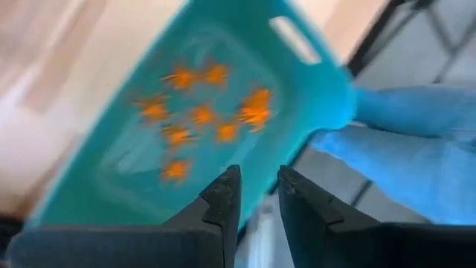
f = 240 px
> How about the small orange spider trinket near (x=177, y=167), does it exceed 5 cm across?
No
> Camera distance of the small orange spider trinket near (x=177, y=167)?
22.6 cm
